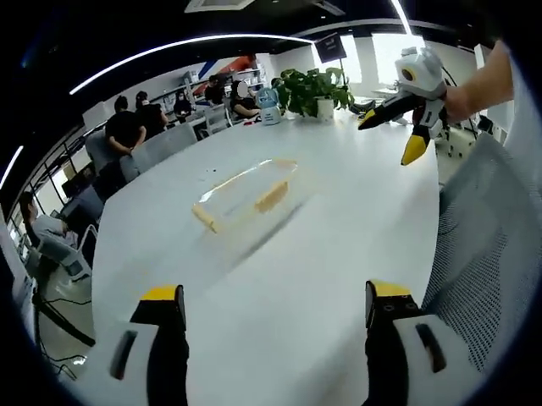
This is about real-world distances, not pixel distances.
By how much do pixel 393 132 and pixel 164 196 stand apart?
0.862 meters

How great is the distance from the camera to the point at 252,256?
257 millimetres

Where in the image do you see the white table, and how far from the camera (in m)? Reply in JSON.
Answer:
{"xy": [296, 278], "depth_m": 0.215}

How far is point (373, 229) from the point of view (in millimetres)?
245

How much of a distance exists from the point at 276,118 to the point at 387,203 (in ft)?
2.553

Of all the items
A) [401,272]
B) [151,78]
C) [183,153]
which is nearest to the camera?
[401,272]

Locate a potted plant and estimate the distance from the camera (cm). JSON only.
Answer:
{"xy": [313, 85], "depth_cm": 64.7}

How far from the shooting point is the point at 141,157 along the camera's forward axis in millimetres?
859

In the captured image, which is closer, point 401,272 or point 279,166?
point 401,272

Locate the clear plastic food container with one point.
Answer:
[245,192]

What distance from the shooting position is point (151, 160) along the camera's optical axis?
2.960 ft

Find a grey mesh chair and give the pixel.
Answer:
(483, 237)

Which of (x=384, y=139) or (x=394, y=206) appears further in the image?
(x=384, y=139)

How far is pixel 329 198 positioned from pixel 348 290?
18.3cm

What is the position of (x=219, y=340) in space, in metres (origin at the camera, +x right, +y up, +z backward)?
(-0.066, -0.164, -0.160)

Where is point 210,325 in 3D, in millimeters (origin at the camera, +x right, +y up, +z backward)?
(-81, -154, -177)

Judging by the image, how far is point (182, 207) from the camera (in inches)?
16.31

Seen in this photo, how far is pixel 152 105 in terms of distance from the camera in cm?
163.9

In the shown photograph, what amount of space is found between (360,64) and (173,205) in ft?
19.967

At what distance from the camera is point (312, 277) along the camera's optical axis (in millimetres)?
211

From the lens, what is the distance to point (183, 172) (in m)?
0.636
